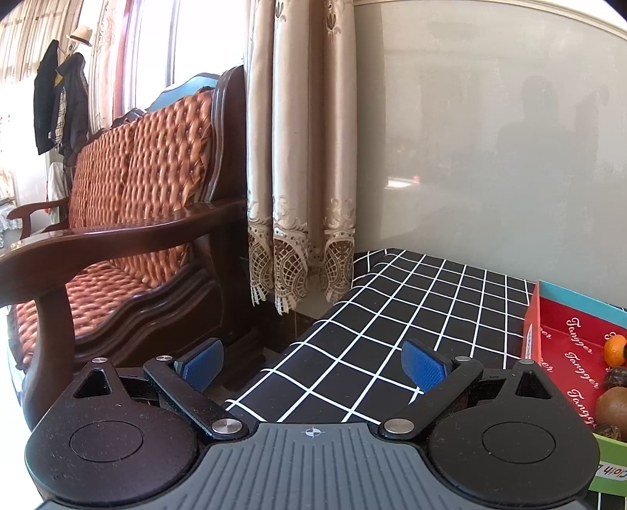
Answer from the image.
Quick one: depth of the surface at (506, 177)?

421 millimeters

If I'm looking through this camera, how far away is the surface at (491, 217)?

461 millimeters

Along the viewing direction, how far away is the surface at (94, 187)?

1006 millimeters

Work out how far the surface at (168, 106) is from the camera's viewpoint.

648 millimeters

How far is the surface at (506, 177) to the surface at (452, 392)?

504 millimeters

Between the surface at (125, 363) and the surface at (491, 217), how far is it?

735 millimeters

How far does the surface at (125, 363) lie from the point of view of this shot?

453 millimeters

quick q: the surface at (452, 392) farther from cam than the surface at (346, 350)? True or false?

False

